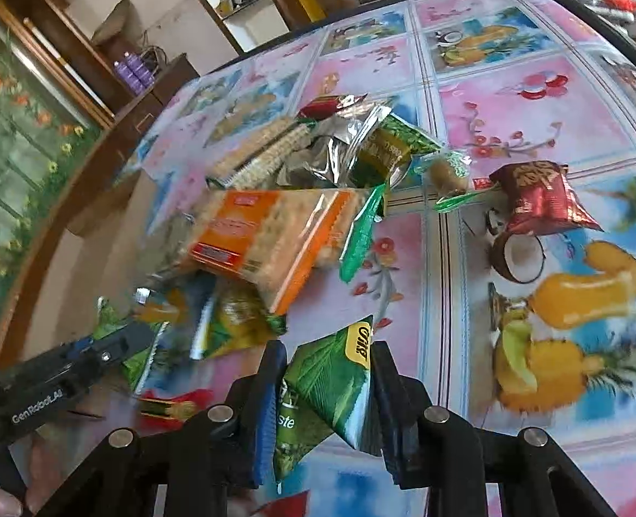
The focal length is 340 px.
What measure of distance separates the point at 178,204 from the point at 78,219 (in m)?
0.229

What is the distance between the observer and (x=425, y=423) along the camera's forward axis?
7.3cm

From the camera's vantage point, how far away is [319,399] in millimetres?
92

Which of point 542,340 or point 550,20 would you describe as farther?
point 550,20

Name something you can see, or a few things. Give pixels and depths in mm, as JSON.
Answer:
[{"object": "small dark red pouch", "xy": [538, 198], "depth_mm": 126}, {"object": "green triangular packet", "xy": [334, 388], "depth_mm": 93}, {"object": "orange cracker pack", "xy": [269, 236], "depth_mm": 176}]

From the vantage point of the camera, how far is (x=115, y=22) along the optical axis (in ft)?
3.757

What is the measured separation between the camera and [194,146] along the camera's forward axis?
426 mm

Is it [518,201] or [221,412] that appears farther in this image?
[518,201]

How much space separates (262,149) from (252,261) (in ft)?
0.445

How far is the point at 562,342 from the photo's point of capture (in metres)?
0.117

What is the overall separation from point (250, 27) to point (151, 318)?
1609 millimetres

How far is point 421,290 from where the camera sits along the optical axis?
6.61 inches

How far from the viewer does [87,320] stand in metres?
0.313

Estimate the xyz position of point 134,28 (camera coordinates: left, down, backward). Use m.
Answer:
(1.026, -1.286, -1.326)

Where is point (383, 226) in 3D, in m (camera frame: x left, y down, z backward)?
(-0.040, -0.019, -0.202)

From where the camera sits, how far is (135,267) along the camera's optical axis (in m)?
0.322

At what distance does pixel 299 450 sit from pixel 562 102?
0.268 meters

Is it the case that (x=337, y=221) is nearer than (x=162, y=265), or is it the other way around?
(x=337, y=221)
